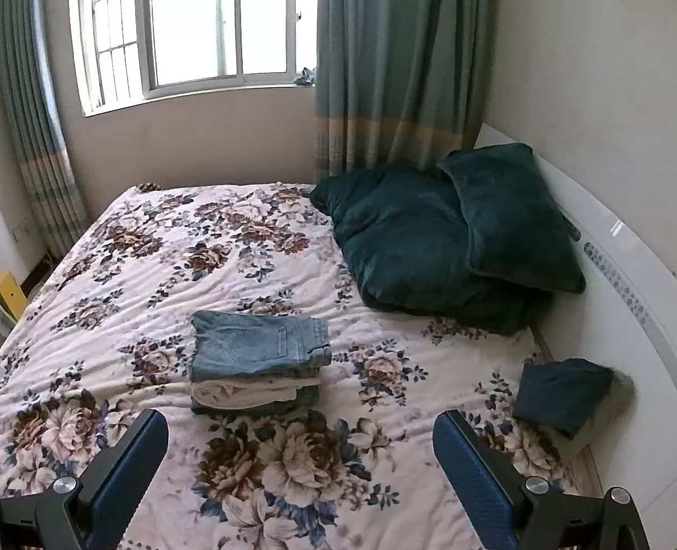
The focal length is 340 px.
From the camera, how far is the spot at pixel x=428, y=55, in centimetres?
Depth: 143.3 centimetres.

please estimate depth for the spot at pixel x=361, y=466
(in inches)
I'd estimate 24.7 inches.

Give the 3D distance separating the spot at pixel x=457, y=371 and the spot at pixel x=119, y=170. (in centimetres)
Straight line: 212.8 centimetres.

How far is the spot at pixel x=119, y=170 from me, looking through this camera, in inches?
Approximately 68.6 inches.

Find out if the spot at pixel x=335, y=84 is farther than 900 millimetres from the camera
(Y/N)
Y

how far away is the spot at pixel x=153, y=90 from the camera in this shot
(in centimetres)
About 156.8 centimetres from the camera.

